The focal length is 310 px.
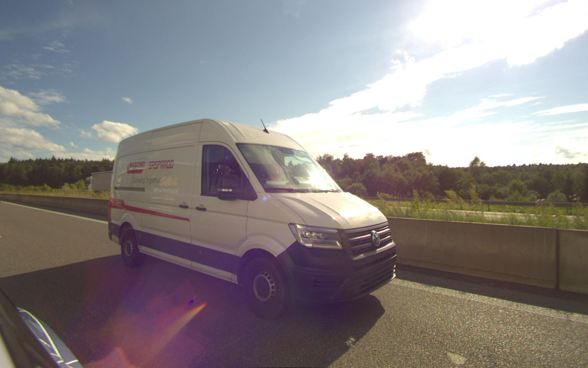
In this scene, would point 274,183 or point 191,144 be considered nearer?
point 191,144

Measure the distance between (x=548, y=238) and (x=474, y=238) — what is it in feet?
3.24

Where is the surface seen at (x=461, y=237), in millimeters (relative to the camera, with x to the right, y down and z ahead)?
(3071, 950, 5456)

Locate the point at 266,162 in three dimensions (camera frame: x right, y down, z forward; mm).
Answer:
(-448, -390, 5965)

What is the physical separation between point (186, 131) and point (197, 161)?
767mm

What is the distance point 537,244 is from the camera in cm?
477

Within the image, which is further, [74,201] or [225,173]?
[74,201]

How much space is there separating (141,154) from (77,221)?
1160cm

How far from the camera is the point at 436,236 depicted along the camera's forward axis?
568 centimetres

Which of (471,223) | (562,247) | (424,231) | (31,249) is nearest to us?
(562,247)

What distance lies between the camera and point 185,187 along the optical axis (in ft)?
14.7

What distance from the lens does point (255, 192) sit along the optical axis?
4544mm

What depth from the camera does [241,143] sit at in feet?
19.4

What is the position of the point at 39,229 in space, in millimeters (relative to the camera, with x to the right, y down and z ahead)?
(-9625, 1729, 11781)

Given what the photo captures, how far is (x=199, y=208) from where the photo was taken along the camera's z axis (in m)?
4.25

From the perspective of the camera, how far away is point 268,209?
4115 mm

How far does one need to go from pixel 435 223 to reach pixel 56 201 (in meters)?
28.7

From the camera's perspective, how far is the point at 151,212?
5122 millimetres

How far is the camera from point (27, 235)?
9.93 meters

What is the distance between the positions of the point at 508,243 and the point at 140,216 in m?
6.22

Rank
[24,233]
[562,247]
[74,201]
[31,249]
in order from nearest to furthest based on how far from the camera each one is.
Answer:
[562,247] < [31,249] < [24,233] < [74,201]

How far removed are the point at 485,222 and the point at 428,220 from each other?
91cm

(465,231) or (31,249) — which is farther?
(31,249)
